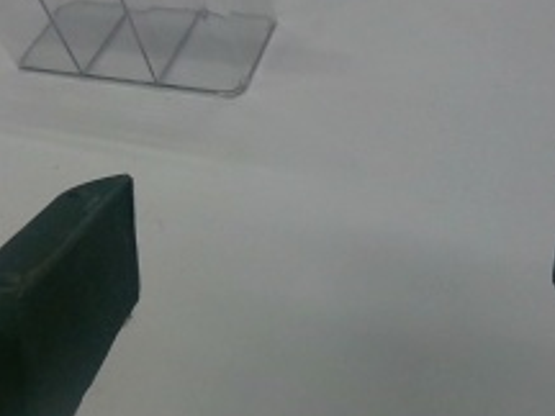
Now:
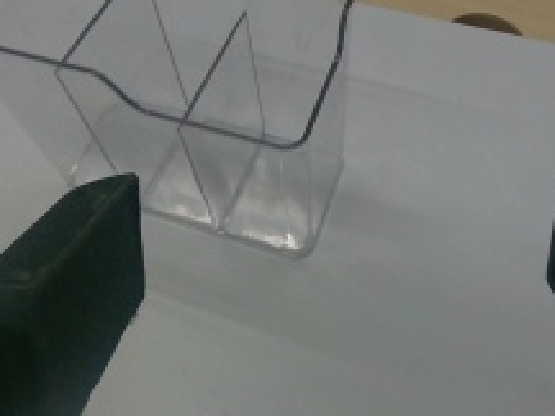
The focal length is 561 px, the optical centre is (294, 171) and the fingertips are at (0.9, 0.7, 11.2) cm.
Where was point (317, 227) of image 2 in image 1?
[249, 72]
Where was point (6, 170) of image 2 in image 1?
out of view
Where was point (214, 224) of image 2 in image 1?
[154, 80]
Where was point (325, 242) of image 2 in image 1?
[258, 83]
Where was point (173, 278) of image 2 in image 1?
[117, 126]
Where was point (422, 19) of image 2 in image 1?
out of view
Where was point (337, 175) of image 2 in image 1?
[269, 33]
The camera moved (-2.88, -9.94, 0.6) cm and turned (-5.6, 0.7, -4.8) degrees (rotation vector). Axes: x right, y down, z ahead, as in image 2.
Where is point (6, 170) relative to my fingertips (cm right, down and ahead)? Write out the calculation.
Same point in image 1: out of view, so can't triangulate
Depth by eye ≈ 27.8 cm
Right of the camera = (x − centre x) × depth ÷ focal length = (6 − 294) × 27.8 ÷ 561 = -14.3 cm
Down from the camera = (y − centre y) × depth ÷ focal length = (170 − 171) × 27.8 ÷ 561 = 0.0 cm
From the fingertips = (right, down, depth) − fingertips = (-14.3, 0.0, 27.8) − (0.9, 0.7, 11.2) = (-15.2, -0.7, 16.6) cm
Between the fingers? no
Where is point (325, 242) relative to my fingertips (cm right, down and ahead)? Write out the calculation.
Same point in image 1: (258, 83)
Lens distortion: small
Corrected for the turn = (258, 83) rotated by (5.6, -0.7, 4.8) degrees = (260, 23)
Shift in y = 23 − 242 = -219 px
Pixels from centre = 23 − 171 = -148 px
Depth = (focal length × move down − pixels from centre × move ahead) ÷ shift = (561 × (-9.94) − (-148) × 0.6) ÷ (-219) = (-5576.34 − (-88.8)) ÷ (-219) = -5487.54 ÷ (-219) = 25.1 cm
Right of the camera = (x − centre x) × depth ÷ focal length = (325 − 294) × 25.1 ÷ 561 = 1.4 cm
Down from the camera = (y − centre y) × depth ÷ focal length = (242 − 171) × 25.1 ÷ 561 = 3.2 cm
From the fingertips = (right, down, depth) − fingertips = (1.4, 3.2, 25.1) − (0.9, 0.7, 11.2) = (0.5, 2.5, 13.9) cm
Between the fingers? no
